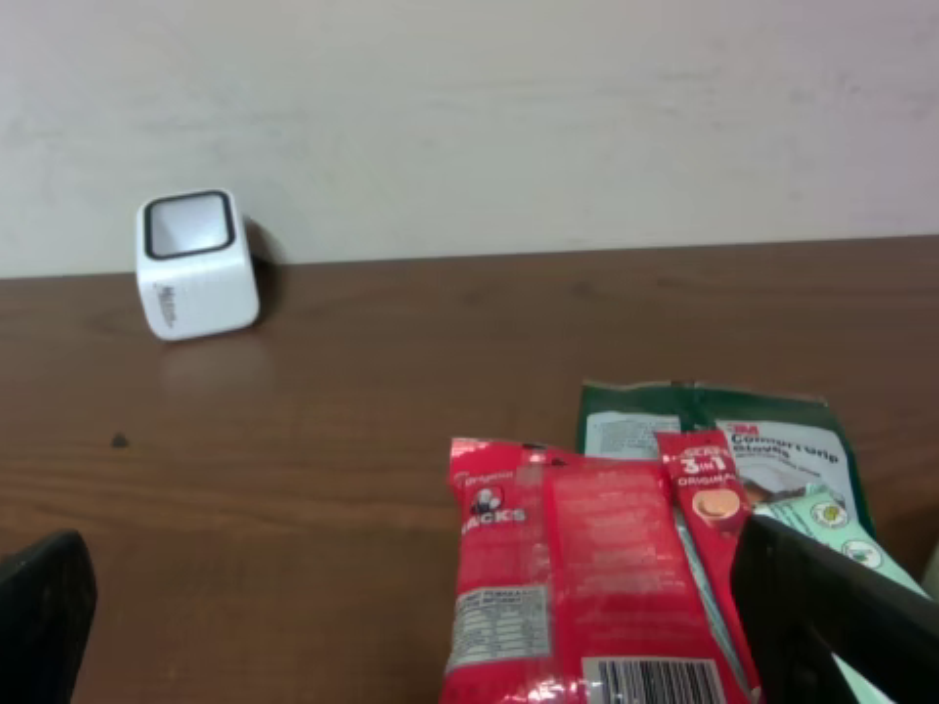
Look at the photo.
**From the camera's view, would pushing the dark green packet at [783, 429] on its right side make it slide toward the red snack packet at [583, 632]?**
Yes

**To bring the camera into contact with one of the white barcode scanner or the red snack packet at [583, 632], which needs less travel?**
The red snack packet

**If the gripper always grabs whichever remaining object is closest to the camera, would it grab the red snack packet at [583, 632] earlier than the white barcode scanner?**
Yes

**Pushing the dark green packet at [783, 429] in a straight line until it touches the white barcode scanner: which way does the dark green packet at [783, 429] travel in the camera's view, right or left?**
Left

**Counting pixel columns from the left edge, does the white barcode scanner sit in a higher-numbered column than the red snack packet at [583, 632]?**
No

